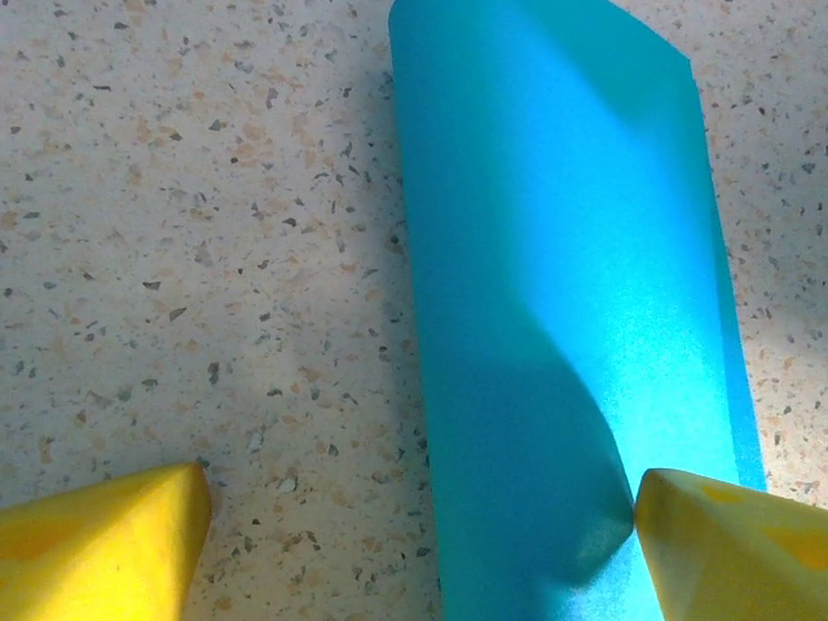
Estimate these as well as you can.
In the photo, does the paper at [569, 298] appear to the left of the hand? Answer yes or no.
No.
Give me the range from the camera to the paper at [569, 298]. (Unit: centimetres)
9.3 centimetres.
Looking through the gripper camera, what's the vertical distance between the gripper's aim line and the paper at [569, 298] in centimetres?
3.2 centimetres up.
